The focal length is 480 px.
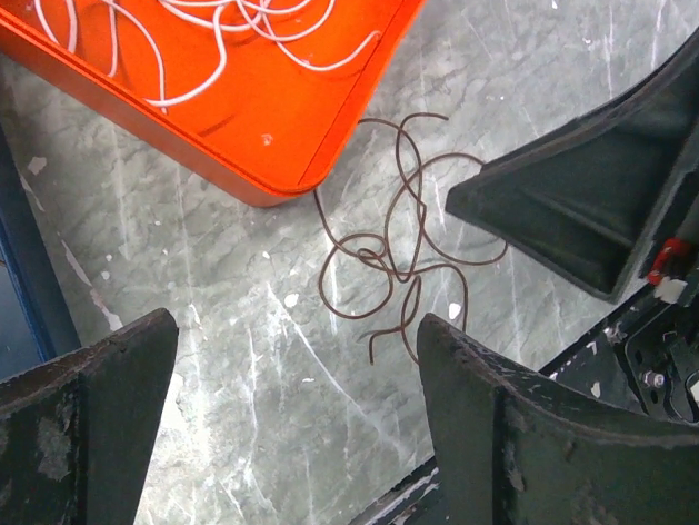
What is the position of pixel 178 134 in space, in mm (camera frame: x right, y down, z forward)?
(-70, -52, 190)

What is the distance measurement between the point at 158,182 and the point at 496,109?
0.704 feet

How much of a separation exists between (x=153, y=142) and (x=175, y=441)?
0.15m

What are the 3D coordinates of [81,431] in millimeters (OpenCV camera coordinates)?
(-50, 31, 85)

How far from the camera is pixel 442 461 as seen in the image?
0.394 feet

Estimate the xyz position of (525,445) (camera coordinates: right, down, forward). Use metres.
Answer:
(0.027, 0.028, 0.075)

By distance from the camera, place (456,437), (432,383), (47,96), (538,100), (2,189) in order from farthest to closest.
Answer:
(538,100)
(47,96)
(2,189)
(432,383)
(456,437)

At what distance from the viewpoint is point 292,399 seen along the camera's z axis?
0.875 ft

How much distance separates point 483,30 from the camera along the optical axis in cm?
31.0

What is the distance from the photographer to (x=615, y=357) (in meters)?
0.36

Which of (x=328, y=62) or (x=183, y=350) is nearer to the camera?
(x=183, y=350)

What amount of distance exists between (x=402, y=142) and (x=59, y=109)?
18.4 cm

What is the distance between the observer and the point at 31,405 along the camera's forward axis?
2.83 inches

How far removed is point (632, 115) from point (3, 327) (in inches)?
10.36

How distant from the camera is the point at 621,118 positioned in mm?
156

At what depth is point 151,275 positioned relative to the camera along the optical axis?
0.23 meters

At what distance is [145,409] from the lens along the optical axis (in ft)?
0.39

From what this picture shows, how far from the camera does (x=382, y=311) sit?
0.29 meters

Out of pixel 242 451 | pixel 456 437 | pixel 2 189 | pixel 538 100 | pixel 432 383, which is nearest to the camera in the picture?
pixel 456 437

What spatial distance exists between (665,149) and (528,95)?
186 mm

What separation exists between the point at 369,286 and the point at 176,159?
0.13 meters

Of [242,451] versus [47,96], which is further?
[242,451]

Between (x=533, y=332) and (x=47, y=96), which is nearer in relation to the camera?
(x=47, y=96)
